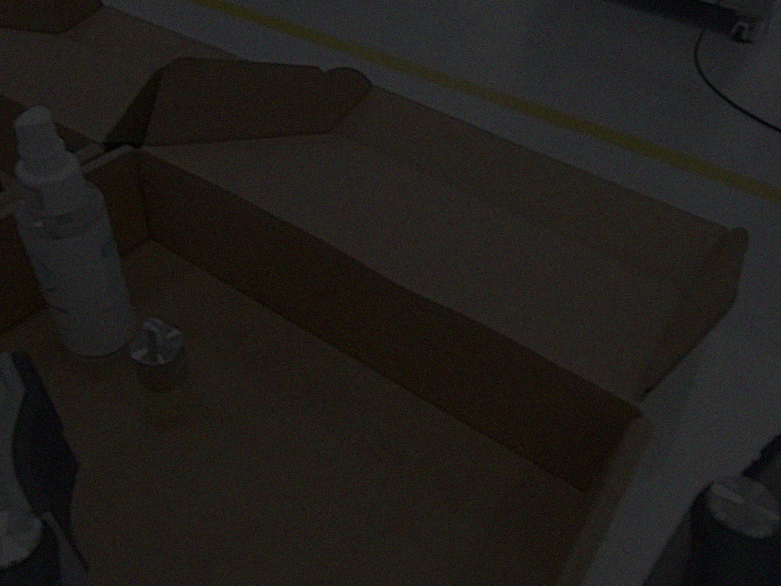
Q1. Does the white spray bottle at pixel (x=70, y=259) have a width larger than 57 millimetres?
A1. No.

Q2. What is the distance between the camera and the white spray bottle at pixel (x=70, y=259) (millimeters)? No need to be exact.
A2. About 314 millimetres.

